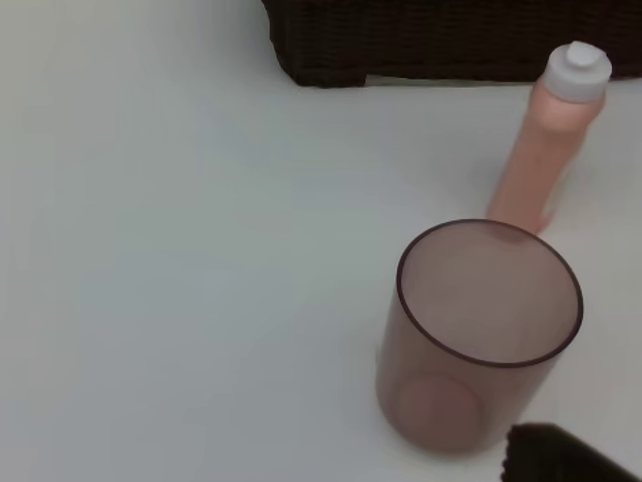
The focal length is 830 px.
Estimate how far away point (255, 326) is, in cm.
43.0
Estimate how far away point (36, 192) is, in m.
0.50
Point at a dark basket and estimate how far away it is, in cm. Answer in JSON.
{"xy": [438, 3], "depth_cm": 48.2}
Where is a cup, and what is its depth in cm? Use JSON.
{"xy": [479, 332], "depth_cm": 38.7}
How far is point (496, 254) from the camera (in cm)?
35.6
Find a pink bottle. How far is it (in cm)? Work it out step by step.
Location: (552, 137)
Opposite edges: (522, 123), (579, 150)
Apparent size = √((579 - 522)² + (150 - 123)²) = 63 px
Physical size ≈ 3.0 cm
Depth = focal length · physical size / apparent size = 830 · 3.0 / 63 = 39.5 cm
